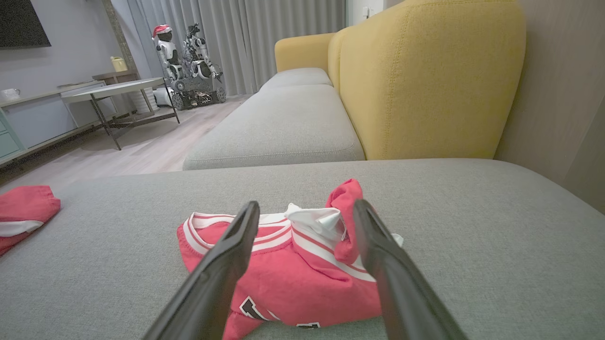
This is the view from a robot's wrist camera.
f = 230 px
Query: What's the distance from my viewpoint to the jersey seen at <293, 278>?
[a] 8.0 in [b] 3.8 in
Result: [a] 8.0 in
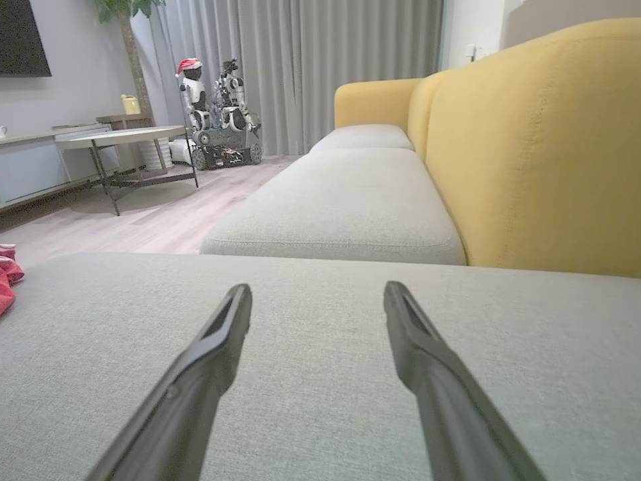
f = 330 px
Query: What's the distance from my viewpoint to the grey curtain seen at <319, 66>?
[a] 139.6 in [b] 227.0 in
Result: [a] 139.6 in
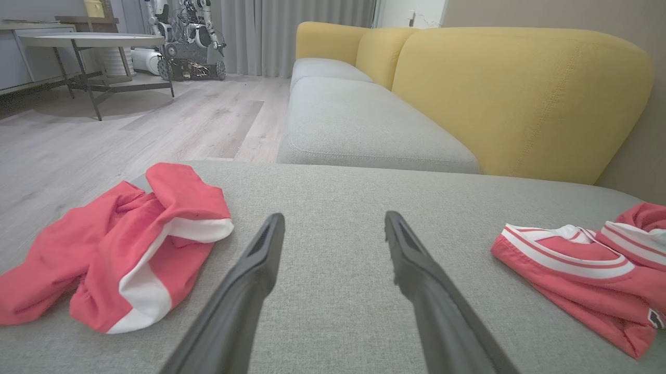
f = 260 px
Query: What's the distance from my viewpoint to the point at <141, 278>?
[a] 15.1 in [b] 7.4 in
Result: [b] 7.4 in
